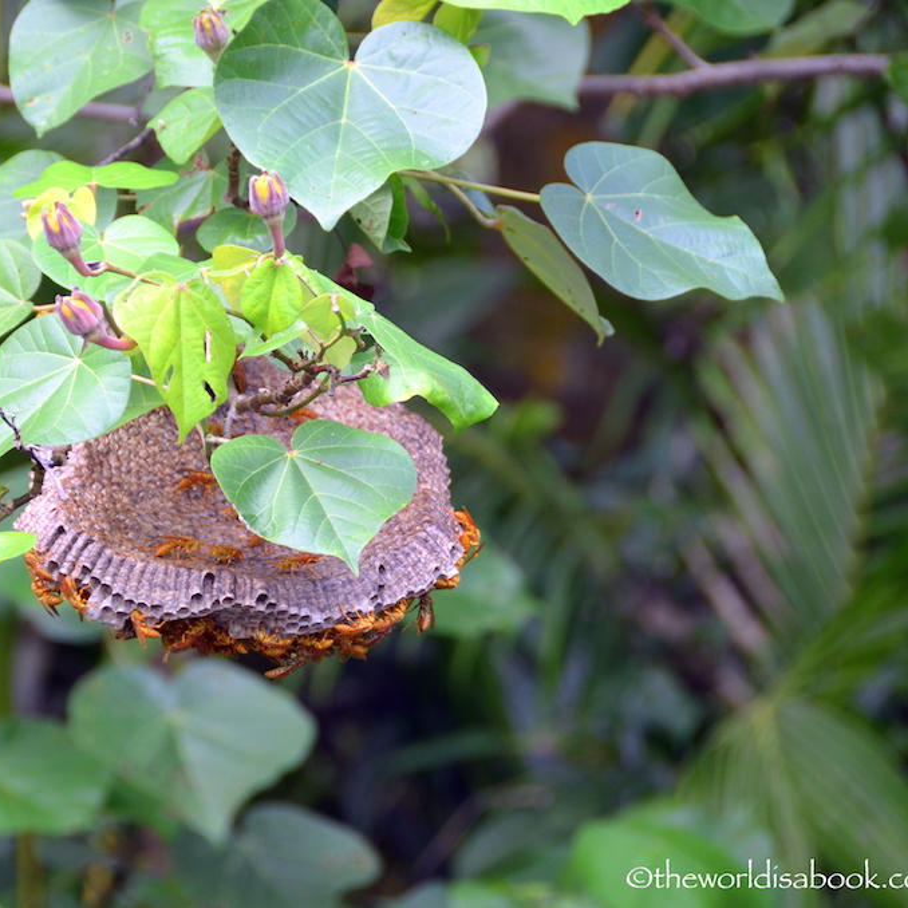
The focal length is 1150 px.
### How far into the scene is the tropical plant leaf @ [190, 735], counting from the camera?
0.593 m.

